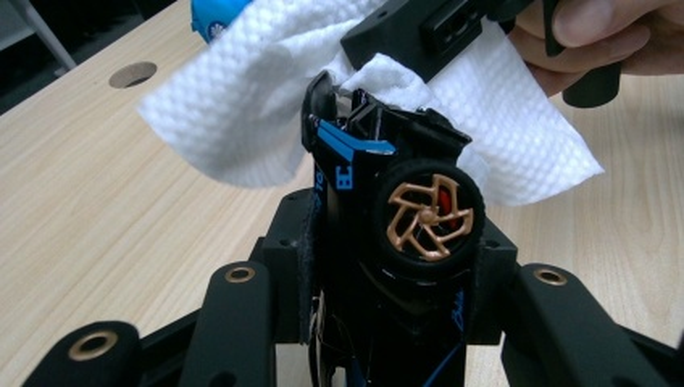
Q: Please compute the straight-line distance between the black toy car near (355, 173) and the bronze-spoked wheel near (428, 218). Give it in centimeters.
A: Approximately 1.7 centimeters.
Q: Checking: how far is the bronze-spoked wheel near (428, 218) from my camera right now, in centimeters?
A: 6.9 centimeters, roughly.
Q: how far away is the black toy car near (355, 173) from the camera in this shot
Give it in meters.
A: That's 0.072 meters.
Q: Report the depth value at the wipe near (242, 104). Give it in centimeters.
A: The wipe near (242, 104) sits about 9.0 centimeters away.
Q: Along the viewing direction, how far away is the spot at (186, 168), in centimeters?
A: The spot at (186, 168) sits about 26.3 centimeters away.
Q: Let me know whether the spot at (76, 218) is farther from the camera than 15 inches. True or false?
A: false
